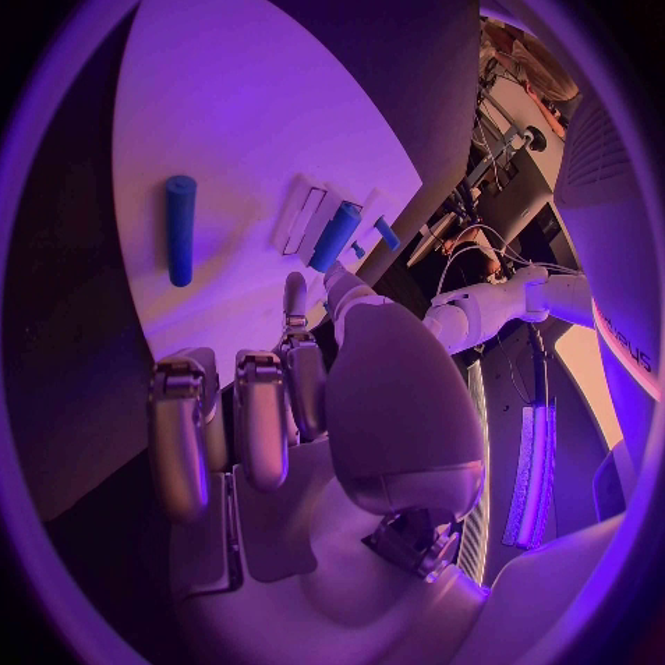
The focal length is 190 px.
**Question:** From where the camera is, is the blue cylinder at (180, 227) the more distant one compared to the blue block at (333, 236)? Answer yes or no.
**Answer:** No

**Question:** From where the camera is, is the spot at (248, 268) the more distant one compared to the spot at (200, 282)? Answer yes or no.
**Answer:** Yes

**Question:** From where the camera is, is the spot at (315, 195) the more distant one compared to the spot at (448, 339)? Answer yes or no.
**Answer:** No

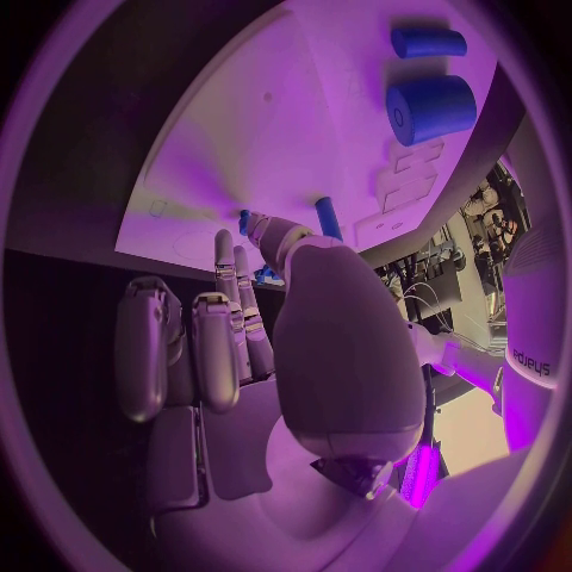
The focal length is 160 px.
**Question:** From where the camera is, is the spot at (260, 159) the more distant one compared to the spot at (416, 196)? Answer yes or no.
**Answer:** No

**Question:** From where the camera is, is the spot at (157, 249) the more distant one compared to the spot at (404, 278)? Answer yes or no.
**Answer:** No

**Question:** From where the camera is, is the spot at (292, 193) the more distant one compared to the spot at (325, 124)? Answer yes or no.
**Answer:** Yes

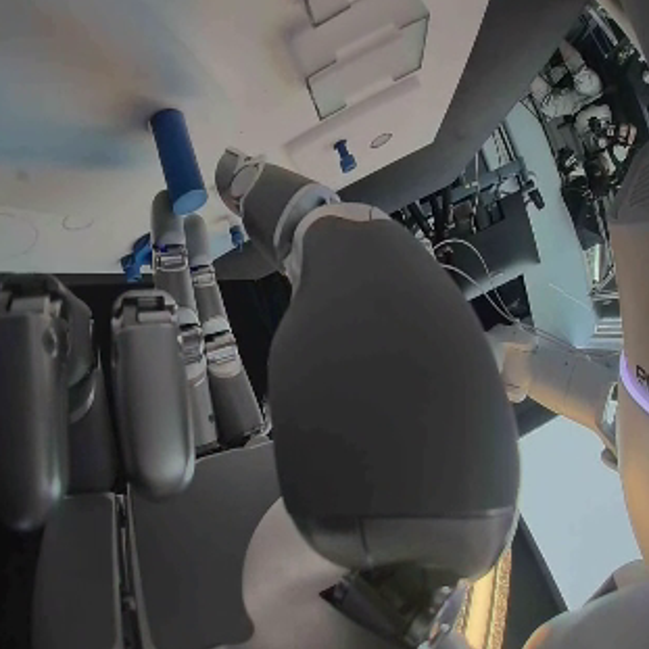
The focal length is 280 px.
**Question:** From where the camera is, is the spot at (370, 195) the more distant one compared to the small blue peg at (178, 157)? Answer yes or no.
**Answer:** Yes

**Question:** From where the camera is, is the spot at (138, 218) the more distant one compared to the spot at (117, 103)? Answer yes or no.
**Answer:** Yes

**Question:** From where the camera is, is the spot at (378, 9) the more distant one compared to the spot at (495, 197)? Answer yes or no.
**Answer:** No

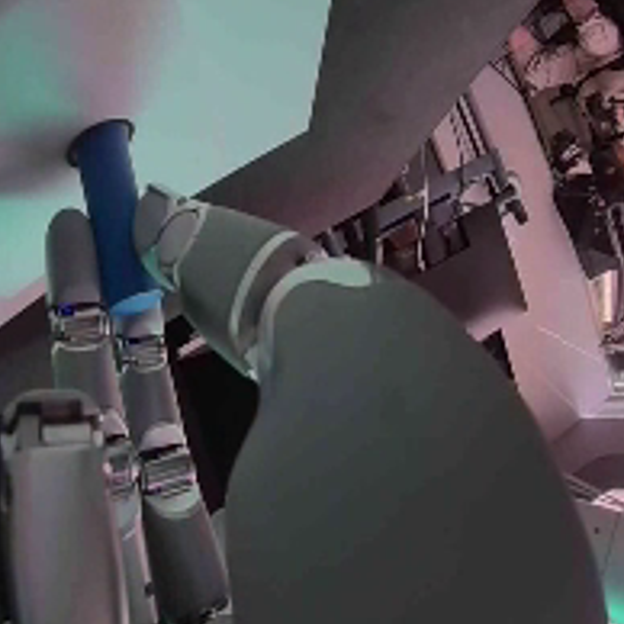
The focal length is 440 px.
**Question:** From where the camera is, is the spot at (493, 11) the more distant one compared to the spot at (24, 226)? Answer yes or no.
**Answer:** Yes

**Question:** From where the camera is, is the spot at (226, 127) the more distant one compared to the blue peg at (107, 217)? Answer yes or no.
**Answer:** Yes

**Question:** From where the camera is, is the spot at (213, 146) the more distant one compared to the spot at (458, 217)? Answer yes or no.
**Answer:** No

